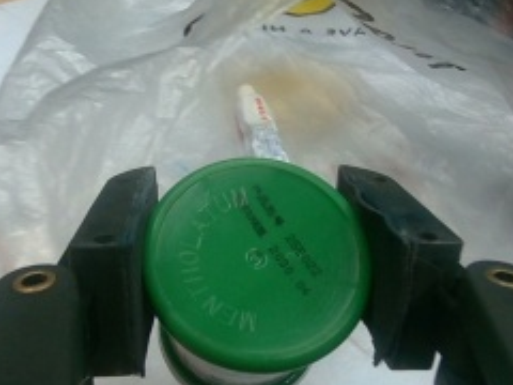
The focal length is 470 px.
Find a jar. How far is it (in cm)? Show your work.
Position in the image: (255, 262)
Edge pixels: (148, 294), (364, 240)
Span in pixels = sqrt((364 - 148)**2 + (294 - 240)**2) = 223 px
Actual span ~ 3.5 cm
Depth = focal length * actual span / span in pixels = 470 * 3.5 / 223 = 7.4 cm
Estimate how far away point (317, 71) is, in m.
0.40
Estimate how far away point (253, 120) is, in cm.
31.7
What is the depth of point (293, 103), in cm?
35.9
